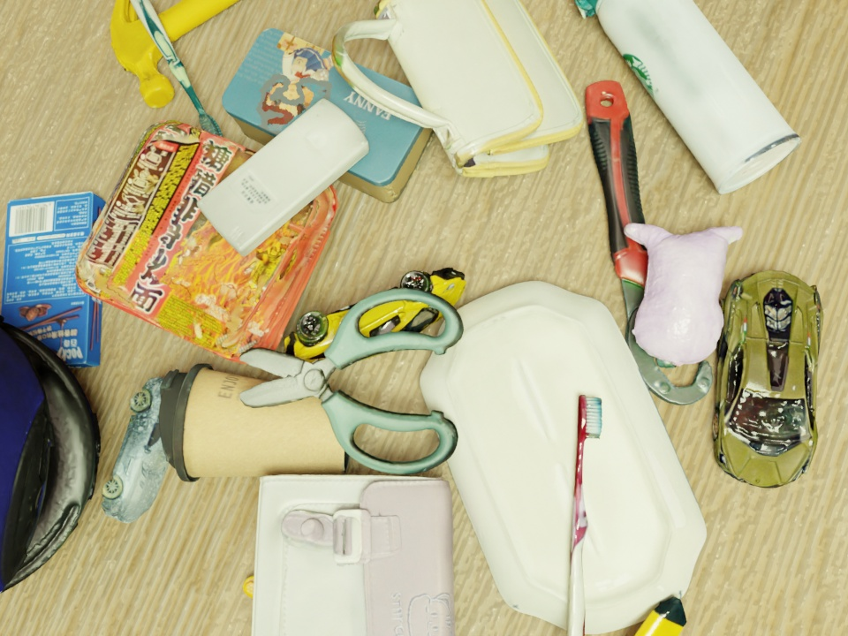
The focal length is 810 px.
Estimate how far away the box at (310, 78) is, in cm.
68.4
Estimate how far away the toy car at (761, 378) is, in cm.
58.8
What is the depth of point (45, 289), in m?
0.71
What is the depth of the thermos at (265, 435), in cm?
62.8
